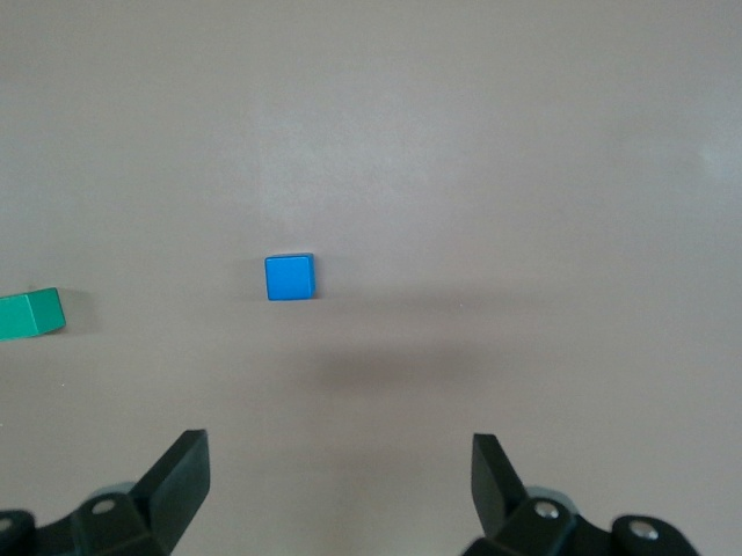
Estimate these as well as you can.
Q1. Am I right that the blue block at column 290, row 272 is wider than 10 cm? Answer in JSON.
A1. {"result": false}

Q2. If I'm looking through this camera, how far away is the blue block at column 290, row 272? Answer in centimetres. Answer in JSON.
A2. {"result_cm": 50.8}

